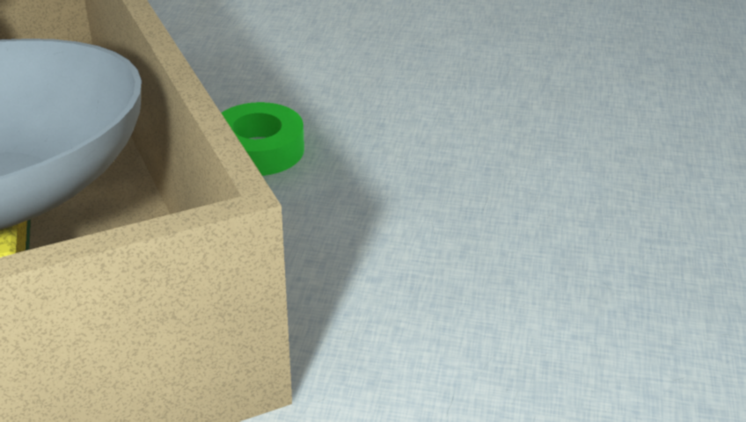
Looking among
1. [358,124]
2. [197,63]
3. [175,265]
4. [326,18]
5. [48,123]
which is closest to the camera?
[175,265]

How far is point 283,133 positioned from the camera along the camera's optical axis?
2.116 ft

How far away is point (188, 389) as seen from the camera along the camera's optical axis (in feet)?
1.476

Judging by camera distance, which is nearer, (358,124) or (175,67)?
(175,67)

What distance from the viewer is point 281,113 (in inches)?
26.13

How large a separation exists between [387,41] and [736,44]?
27.5 centimetres

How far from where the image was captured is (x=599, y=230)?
1.961 ft

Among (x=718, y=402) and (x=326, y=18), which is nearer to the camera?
(x=718, y=402)

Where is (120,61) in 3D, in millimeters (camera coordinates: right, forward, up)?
(-128, 511, 76)

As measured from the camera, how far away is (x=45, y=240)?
1.903ft

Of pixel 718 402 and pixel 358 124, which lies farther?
pixel 358 124

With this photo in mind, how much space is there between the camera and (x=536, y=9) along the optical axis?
2.748 ft

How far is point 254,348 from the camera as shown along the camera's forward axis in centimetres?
45.4

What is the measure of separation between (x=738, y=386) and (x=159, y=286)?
0.288 meters

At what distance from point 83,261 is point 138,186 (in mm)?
241

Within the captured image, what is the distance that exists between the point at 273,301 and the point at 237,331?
2.1 cm

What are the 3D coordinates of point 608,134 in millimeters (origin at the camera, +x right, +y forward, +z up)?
(160, 684, 52)

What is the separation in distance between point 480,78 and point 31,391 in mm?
433

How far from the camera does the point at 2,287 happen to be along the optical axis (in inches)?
14.87

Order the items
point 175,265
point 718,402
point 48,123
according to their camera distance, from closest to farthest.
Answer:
point 175,265, point 718,402, point 48,123

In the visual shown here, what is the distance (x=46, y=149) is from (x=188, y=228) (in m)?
0.160

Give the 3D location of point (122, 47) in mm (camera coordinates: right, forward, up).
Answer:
(-152, 608, 100)

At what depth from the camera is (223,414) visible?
46.9 centimetres
